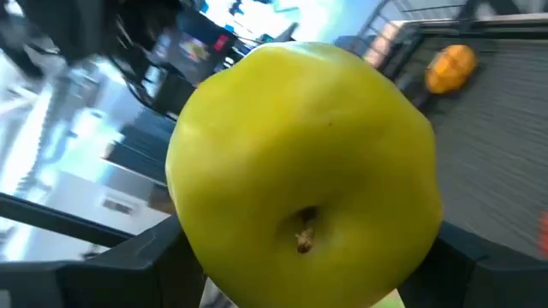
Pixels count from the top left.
The real-world distance between the surface at [119, 106] and the surface at [342, 275] is approximately 508 centimetres.
The estimated depth of the surface at [463, 82] from the camera is 44 centimetres.
Of the surface at [119, 106] and the surface at [342, 275], the more distant from the viewpoint is the surface at [119, 106].
The camera depth at the surface at [510, 99] is 38 centimetres.
Looking through the camera, the surface at [108, 144] is about 443 centimetres away.
From the viewpoint of this photo, the surface at [123, 109] is 446 centimetres away.
